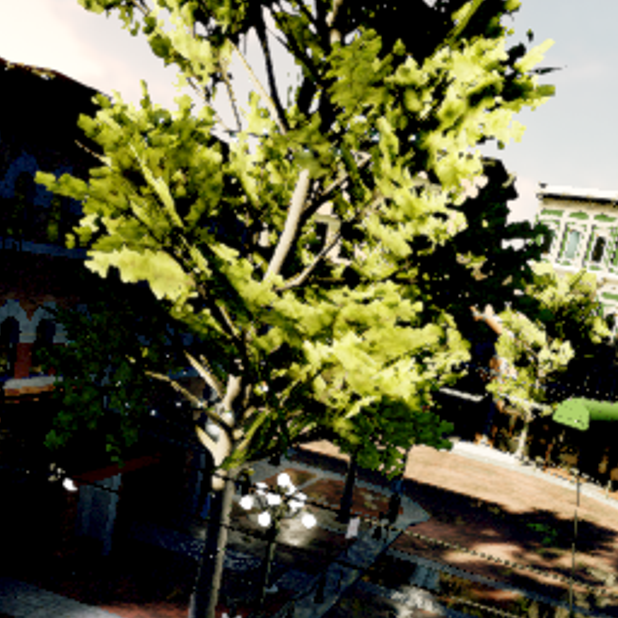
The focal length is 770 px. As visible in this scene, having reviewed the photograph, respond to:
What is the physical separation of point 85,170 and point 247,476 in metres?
11.4

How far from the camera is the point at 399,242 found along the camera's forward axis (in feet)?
32.9

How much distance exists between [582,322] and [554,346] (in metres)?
2.51

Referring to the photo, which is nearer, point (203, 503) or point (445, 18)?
point (445, 18)

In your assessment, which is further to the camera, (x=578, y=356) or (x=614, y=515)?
(x=578, y=356)

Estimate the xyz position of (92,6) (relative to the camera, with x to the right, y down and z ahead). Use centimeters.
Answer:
(-361, -495, 1506)

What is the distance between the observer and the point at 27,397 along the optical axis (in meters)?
15.3

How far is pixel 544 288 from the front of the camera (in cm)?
3643

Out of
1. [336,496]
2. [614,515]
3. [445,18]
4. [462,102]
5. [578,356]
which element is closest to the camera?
[462,102]

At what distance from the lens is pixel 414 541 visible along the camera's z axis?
23.2 metres

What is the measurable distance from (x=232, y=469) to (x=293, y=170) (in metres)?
5.11

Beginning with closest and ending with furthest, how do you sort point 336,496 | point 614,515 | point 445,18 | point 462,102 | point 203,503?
point 462,102 → point 445,18 → point 203,503 → point 336,496 → point 614,515

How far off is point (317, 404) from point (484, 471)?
26684mm

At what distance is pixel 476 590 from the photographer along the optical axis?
20.1 meters

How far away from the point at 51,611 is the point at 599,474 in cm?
3264

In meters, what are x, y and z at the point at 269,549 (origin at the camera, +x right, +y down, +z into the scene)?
(-0.73, 4.55, 13.98)

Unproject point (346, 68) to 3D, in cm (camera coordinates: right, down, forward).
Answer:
(49, -264, 967)

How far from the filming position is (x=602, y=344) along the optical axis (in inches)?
1555

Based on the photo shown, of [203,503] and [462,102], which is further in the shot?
[203,503]

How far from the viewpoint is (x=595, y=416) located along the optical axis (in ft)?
115

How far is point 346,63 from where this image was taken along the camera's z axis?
9.60 metres

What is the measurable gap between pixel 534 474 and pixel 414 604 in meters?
21.0

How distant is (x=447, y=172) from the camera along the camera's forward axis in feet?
32.5
